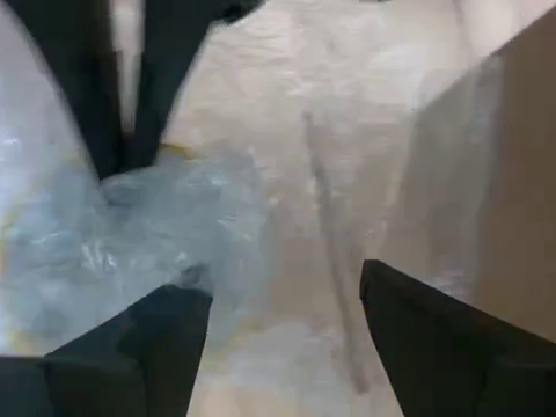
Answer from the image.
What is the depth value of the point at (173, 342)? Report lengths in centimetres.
6.9 centimetres
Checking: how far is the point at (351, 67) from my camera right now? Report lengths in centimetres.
29.9 centimetres
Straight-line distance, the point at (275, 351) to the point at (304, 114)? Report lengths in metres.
0.163 metres
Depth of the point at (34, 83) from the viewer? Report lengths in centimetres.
22.2 centimetres
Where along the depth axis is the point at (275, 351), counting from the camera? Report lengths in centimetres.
22.4 centimetres
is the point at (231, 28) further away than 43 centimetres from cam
no
